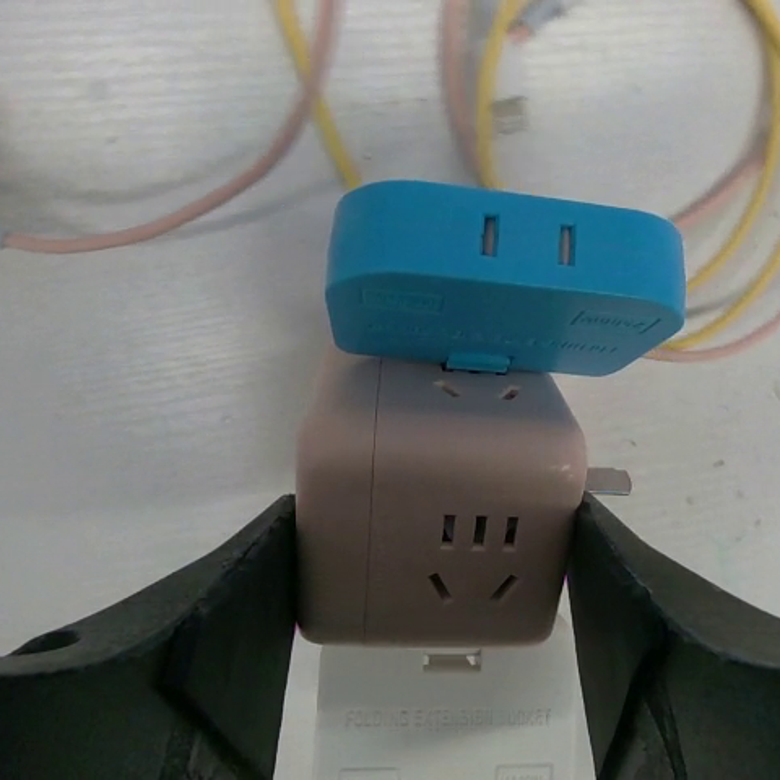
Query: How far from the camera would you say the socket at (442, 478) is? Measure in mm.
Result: around 121 mm
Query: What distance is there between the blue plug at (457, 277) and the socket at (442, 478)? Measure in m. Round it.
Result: around 0.04 m
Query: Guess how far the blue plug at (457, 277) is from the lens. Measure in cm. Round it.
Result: around 10 cm
